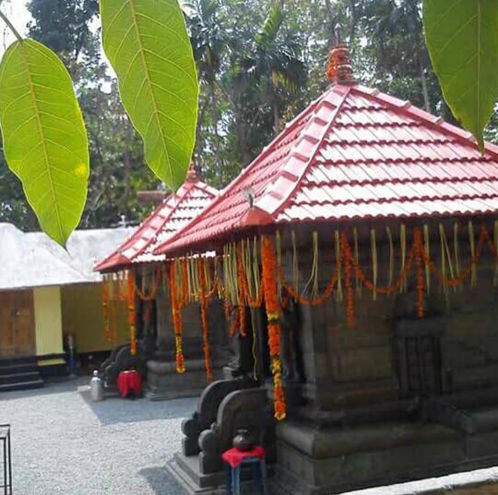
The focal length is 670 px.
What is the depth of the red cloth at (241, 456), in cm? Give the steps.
Edges: (223, 460), (264, 449)
Real size ≈ 31.4 cm
Apparent size = √((264 − 223)² + (460 − 449)²) = 42 px
Distance = focal length × real size ÷ apparent size = 670 × 31.4 ÷ 42 = 500.9 cm
